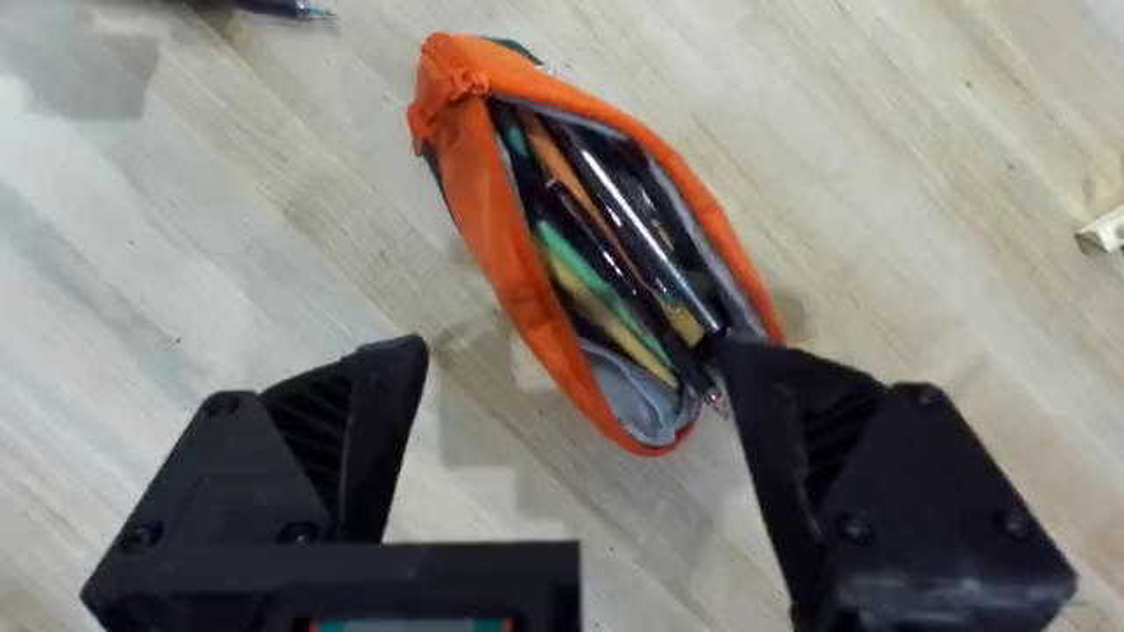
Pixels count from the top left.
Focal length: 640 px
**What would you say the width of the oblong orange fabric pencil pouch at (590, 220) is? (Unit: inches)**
3.9

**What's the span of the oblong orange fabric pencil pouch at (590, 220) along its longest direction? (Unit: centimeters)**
22.3

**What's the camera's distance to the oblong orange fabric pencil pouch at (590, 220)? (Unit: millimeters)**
320

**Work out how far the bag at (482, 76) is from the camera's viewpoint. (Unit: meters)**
0.263

